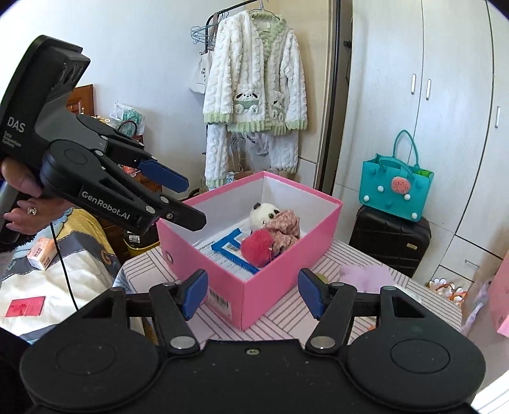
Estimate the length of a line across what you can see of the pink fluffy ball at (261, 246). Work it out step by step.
Actual span ≈ 5.8 cm
Edge pixels: (246, 259), (272, 238)
Span in the image = √((272 − 246)² + (259 − 238)²) = 33 px
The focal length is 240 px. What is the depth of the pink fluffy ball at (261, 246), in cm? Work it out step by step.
Depth = focal length × actual span ÷ span in the image = 240 × 5.8 ÷ 33 = 42.2 cm
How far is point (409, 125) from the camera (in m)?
0.808
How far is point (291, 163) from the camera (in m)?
1.392
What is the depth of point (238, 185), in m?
0.491
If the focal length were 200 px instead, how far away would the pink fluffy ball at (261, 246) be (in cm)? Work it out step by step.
Depth = focal length × actual span ÷ span in the image = 200 × 5.8 ÷ 33 = 35.2 cm
